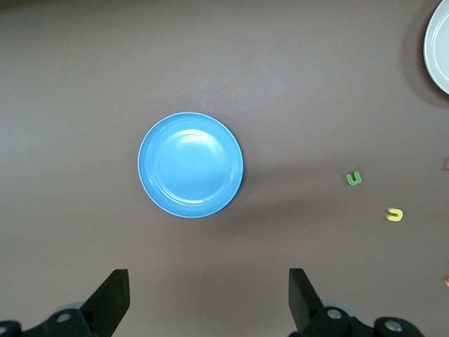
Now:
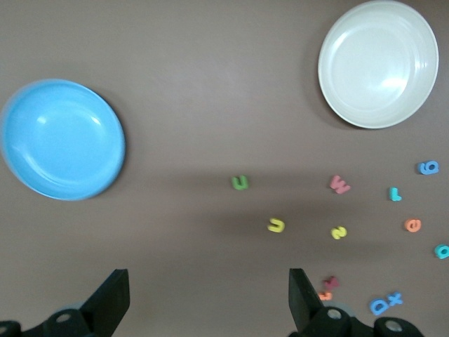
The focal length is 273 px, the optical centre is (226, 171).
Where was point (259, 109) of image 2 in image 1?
[363, 105]
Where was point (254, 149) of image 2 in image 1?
[363, 144]
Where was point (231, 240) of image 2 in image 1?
[351, 234]
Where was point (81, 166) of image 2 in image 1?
[204, 185]
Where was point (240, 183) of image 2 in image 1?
[355, 179]
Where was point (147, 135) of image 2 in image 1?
[260, 147]
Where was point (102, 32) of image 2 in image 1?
[209, 64]
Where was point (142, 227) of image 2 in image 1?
[264, 233]
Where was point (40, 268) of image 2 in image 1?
[177, 281]
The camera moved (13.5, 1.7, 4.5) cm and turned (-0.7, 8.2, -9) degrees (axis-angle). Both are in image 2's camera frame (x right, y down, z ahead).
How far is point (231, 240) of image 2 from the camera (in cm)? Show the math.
In image 1: (351, 234)
Lens distortion: small
Without the rotation = (351, 234) rotated by (0.7, -8.2, 9) degrees = (296, 242)
Shift in x = 296 - 231 = 65 px
Pixels from centre = 296 - 226 = 70 px
Depth = (focal length · move right - pixels from centre · move ahead) / shift = (273 · 13.5 - 70 · 4.5) / 65 = (3685.5 - 315) / 65 = 3370.5 / 65 = 51.9 cm
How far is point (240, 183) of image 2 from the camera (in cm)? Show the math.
In image 1: (355, 179)
Lens distortion: small
Without the rotation = (355, 179) rotated by (0.7, -8.2, 9) degrees = (308, 191)
Shift in x = 308 - 240 = 68 px
Pixels from centre = 308 - 226 = 82 px
Depth = (focal length · move right - pixels from centre · move ahead) / shift = (273 · 13.5 - 82 · 4.5) / 68 = (3685.5 - 369) / 68 = 3316.5 / 68 = 48.8 cm
